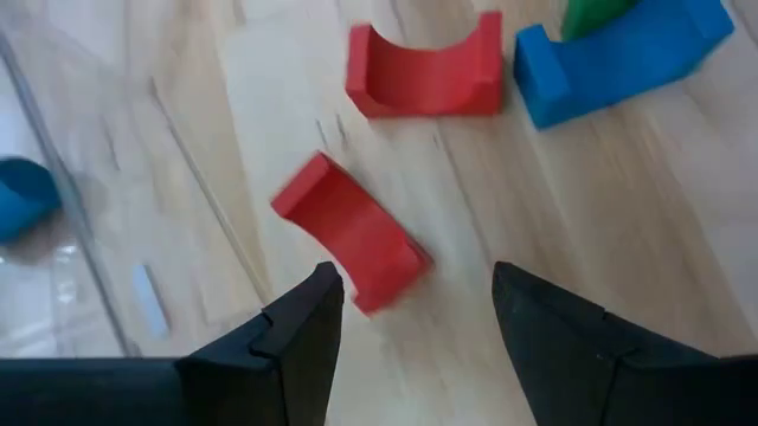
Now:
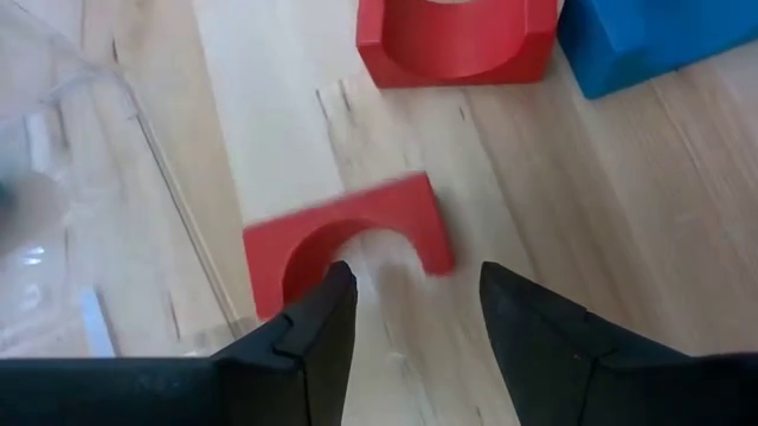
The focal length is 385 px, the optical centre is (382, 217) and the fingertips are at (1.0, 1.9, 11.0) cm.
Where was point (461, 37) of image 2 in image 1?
[432, 80]
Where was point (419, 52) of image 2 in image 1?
[399, 92]
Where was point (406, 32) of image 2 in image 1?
[387, 77]
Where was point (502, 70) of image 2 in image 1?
[463, 108]
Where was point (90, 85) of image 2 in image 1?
[130, 103]
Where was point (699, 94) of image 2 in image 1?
[626, 126]
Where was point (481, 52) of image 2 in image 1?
[447, 93]
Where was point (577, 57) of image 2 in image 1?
[527, 95]
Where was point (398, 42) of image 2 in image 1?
[380, 85]
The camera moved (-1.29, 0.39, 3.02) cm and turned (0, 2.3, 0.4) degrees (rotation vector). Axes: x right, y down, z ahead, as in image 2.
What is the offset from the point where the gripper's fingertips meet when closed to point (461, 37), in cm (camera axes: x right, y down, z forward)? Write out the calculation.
Same point in image 1: (432, 80)
Lens distortion: small
Without the rotation = (432, 80) rotated by (0, -2.3, -0.4) degrees = (415, 80)
Parallax in x = 415 − 461 = -46 px
Pixels from centre = 415 − 382 = 33 px
Depth = (focal length × move right − pixels from centre × move ahead) / parallax = (385 × (-1.29) − 33 × 3.02) / (-46) = (-496.65 − 99.66) / (-46) = -596.31 / (-46) = 13.0 cm
Right of the camera = (x − centre x) × depth / focal length = (461 − 382) × 13.0 / 385 = 2.7 cm
Down from the camera = (y − centre y) × depth / focal length = (37 − 217) × 13.0 / 385 = -6.1 cm
Offset = (right, down, depth) − fingertips = (2.7, -6.1, 13.0) − (1.0, 1.9, 11.0) = (1.7, -8.0, 2.0) cm
Between the fingers? no
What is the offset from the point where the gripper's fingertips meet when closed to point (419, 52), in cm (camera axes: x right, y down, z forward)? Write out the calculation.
Same point in image 1: (399, 92)
Lens distortion: small
Without the rotation = (399, 92) rotated by (0, -2.3, -0.4) degrees = (383, 92)
Parallax in y = 92 − 52 = 40 px
Pixels from centre = 92 − 217 = -125 px
Depth = (focal length × move down − pixels from centre × move ahead) / parallax = (385 × 0.39 − (-125) × 3.02) / 40 = (150.15 − (-377.5)) / 40 = 527.65 / 40 = 13.2 cm
Right of the camera = (x − centre x) × depth / focal length = (419 − 382) × 13.2 / 385 = 1.3 cm
Down from the camera = (y − centre y) × depth / focal length = (52 − 217) × 13.2 / 385 = -5.7 cm
Offset = (right, down, depth) − fingertips = (1.3, -5.7, 13.2) − (1.0, 1.9, 11.0) = (0.3, -7.6, 2.2) cm
Between the fingers? no
